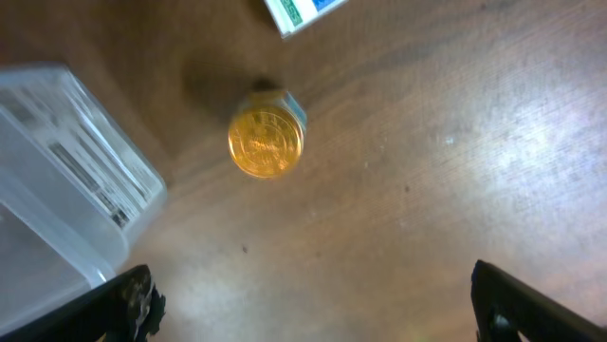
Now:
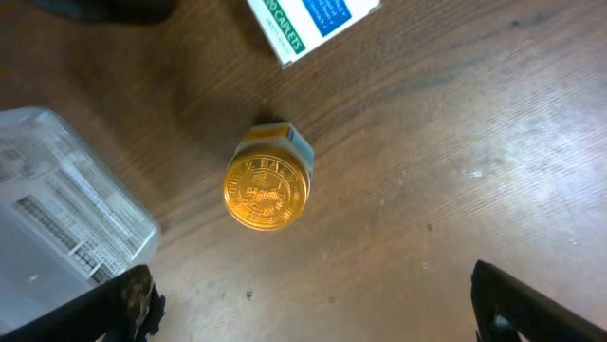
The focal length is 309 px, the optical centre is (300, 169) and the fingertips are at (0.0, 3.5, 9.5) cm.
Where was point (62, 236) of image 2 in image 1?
[85, 180]
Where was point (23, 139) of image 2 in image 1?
[48, 94]
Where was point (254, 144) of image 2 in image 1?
[255, 105]
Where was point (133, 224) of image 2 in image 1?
[144, 177]
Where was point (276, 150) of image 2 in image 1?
[275, 108]
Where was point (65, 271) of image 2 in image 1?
[92, 205]
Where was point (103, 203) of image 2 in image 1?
[118, 157]
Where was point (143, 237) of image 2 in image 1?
[153, 190]
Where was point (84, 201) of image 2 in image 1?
[102, 154]
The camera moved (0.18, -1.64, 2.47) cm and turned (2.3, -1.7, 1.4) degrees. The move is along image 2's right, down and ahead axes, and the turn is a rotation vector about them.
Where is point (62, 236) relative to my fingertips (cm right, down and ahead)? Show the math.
In image 1: (85, 180)
Lens distortion: small
Corrected for the turn = (85, 180) rotated by (-2.3, 1.7, -1.4) degrees = (98, 197)
Shift in y = 197 - 236 = -39 px
Pixels from centre = 197 - 169 = 28 px
Depth = (focal length * move down - pixels from centre * move ahead) / shift = (309 * (-1.64) - 28 * 2.47) / (-39) = (-506.76 - 69.16) / (-39) = -575.92 / (-39) = 14.8 cm
Right of the camera ~ -11.6 cm
Down from the camera ~ 3.2 cm
From the fingertips = (right, down, depth) - fingertips = (-11.6, 3.2, 14.8) - (0.0, 3.5, 9.5) = (-11.6, -0.3, 5.3) cm
Between the fingers? no
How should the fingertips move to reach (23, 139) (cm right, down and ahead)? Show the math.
In image 1: (48, 94)
Lens distortion: small
Corrected for the turn = (48, 94) rotated by (-2.3, 1.7, -1.4) degrees = (63, 114)
Shift in x = 63 - 23 = 40 px
Pixels from centre = 63 - 300 = -237 px
Depth = (focal length * move right - pixels from centre * move ahead) / shift = (309 * 0.18 - (-237) * 2.47) / 40 = (55.62 - (-585.39)) / 40 = 641.01 / 40 = 16.0 cm
Right of the camera ~ -14.6 cm
Down from the camera ~ -1.6 cm
From the fingertips = (right, down, depth) - fingertips = (-14.6, -1.6, 16.0) - (0.0, 3.5, 9.5) = (-14.6, -5.1, 6.5) cm
Between the fingers? no
